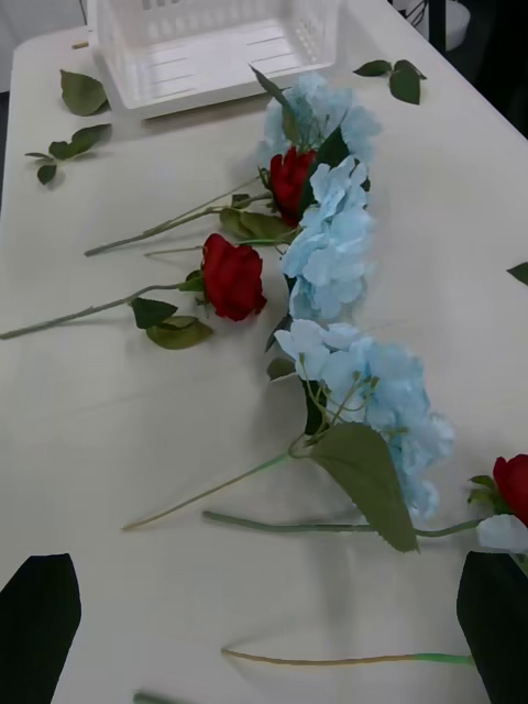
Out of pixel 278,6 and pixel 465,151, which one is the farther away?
pixel 278,6
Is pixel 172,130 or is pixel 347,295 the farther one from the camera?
pixel 172,130
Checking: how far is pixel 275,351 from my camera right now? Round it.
18 inches
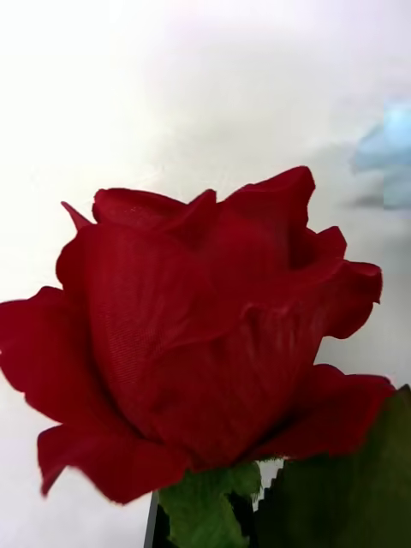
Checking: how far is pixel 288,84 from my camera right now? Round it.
7 inches
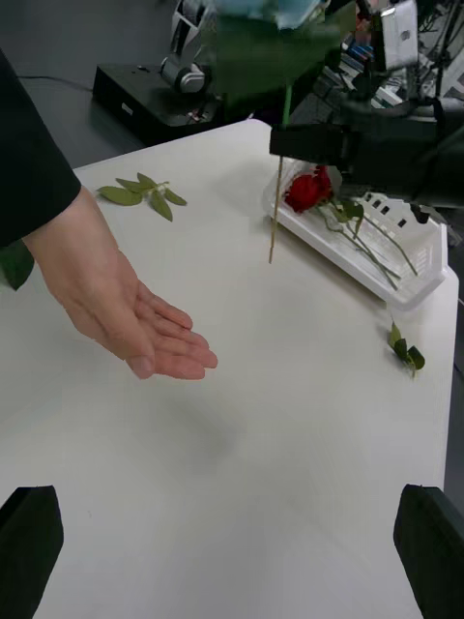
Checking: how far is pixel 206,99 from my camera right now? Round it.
97 inches
